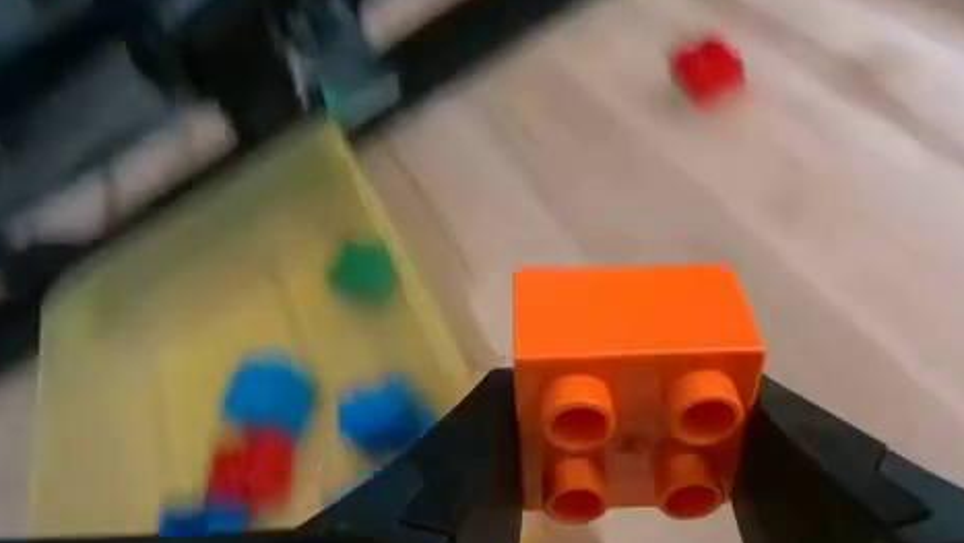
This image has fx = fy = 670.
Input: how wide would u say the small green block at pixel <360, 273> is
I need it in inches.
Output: 1.5 inches
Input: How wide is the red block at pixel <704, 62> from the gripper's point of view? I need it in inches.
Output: 1.5 inches
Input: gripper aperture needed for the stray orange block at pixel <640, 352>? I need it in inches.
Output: 1.2 inches
